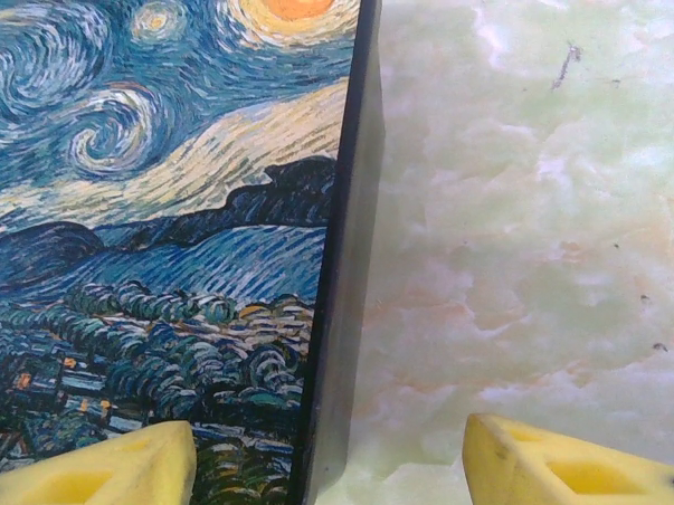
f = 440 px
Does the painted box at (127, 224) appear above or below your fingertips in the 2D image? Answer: above
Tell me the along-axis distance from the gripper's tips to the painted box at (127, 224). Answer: 0.044 meters
